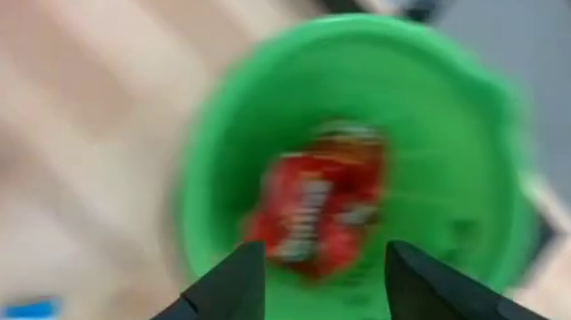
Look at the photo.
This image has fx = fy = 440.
1. Distance, please: fingertips to the red packet at (318, 214). Report lengths in mm. Answer in a sentence.
From the fingertips, the distance to the red packet at (318, 214) comes to 157 mm.
